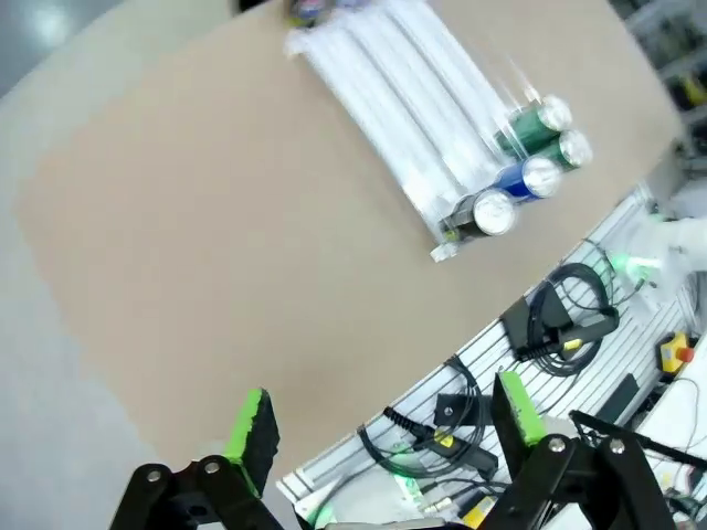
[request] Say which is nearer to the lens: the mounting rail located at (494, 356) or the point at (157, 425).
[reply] point at (157, 425)
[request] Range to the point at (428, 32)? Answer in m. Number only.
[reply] 0.542
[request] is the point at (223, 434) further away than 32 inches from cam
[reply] nope
